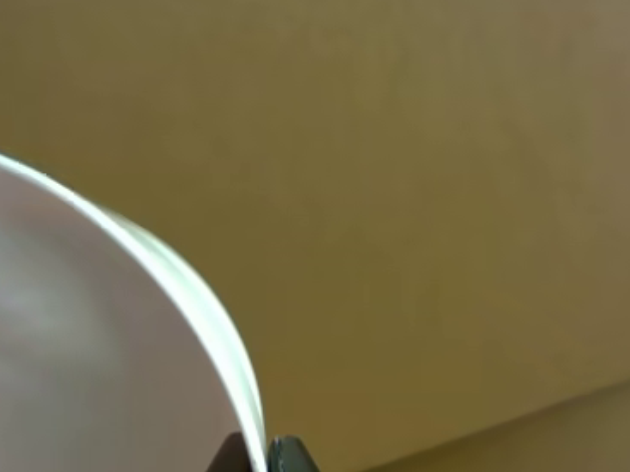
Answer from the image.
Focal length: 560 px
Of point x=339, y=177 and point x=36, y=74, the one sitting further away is point x=339, y=177.
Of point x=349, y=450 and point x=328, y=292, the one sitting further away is point x=349, y=450.
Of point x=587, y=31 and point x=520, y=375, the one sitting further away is point x=520, y=375.
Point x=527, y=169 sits 334 mm from the camera.
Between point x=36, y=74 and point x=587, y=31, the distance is 252 mm.
